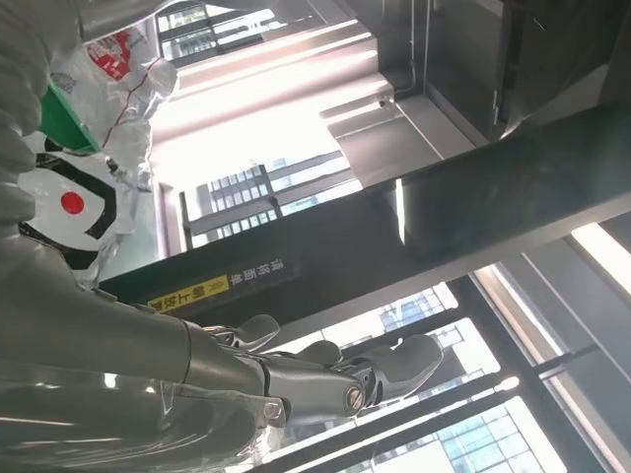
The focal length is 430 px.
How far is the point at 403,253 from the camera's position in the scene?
43.5 centimetres

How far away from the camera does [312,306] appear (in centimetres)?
41.4

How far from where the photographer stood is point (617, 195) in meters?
0.43

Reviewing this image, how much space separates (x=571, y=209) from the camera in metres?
0.43

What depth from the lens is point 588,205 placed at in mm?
433

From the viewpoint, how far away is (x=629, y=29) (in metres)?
0.46
